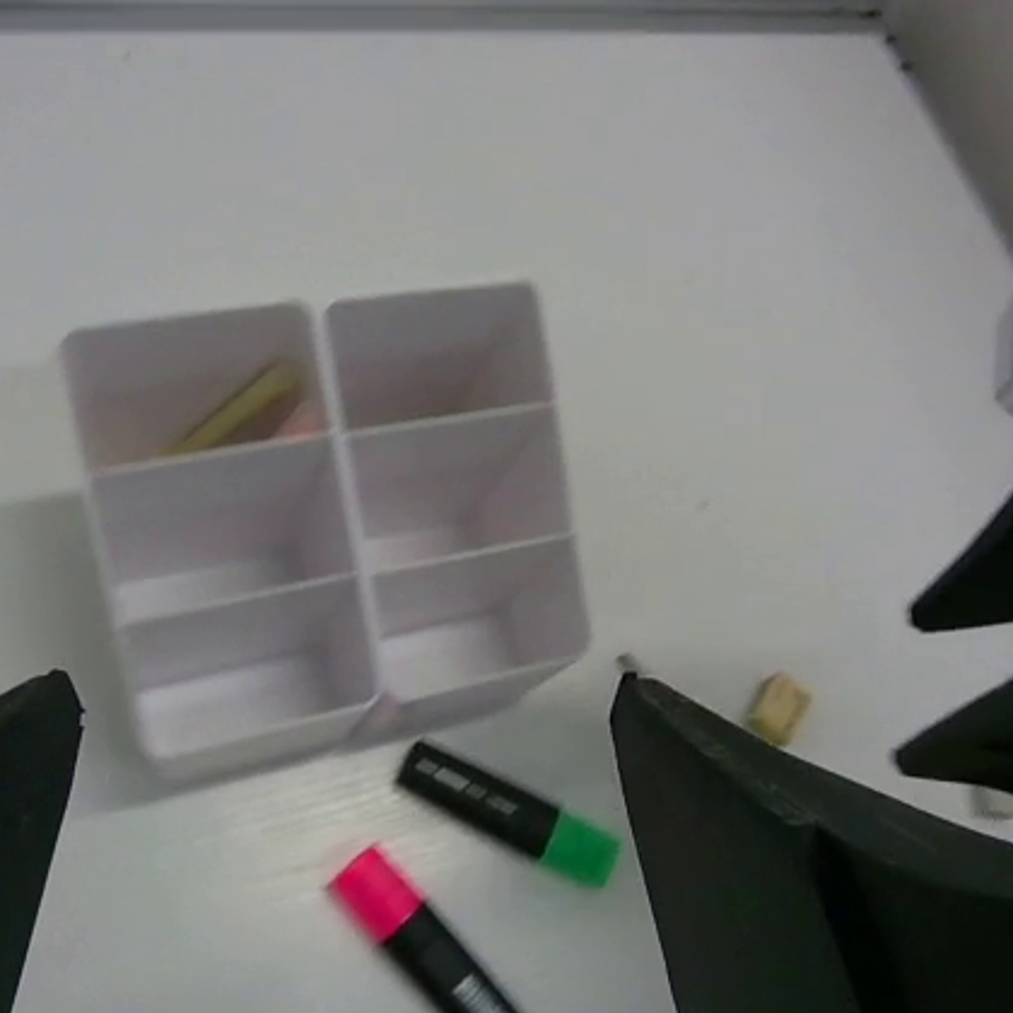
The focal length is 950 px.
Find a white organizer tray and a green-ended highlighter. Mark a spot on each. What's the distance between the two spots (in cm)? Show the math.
White organizer tray: pixel (428, 589), depth ≈ 40.9 cm
Green-ended highlighter: pixel (485, 801), depth ≈ 42.5 cm
Gap across the image ≈ 9.9 cm
Depth gap = 42.5 − 40.9 = 1.6 cm
Straight-line distance = √(gap across the image² + depth gap²) = √(9.9² + 1.6²) = 10.0 cm
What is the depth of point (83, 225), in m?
0.51
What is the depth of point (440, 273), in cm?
55.1
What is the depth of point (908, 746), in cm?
32.6
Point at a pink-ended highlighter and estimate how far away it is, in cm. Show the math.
Location: (394, 915)
Opposite edges: (411, 980), (455, 939)
Span in the image = √((455 − 411)² + (980 − 939)²) = 60 px
Actual span ≈ 2.5 cm
Distance = focal length × actual span ÷ span in the image = 950 × 2.5 ÷ 60 = 39.6 cm
